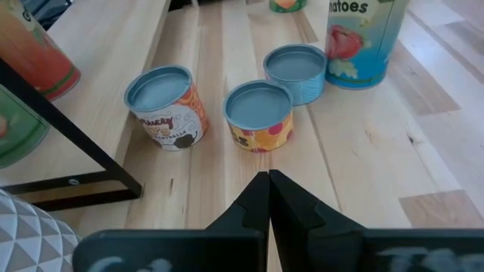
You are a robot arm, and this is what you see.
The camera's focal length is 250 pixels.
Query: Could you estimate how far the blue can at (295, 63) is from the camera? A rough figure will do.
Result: 10 inches
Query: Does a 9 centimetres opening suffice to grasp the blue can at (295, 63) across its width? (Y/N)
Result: Y
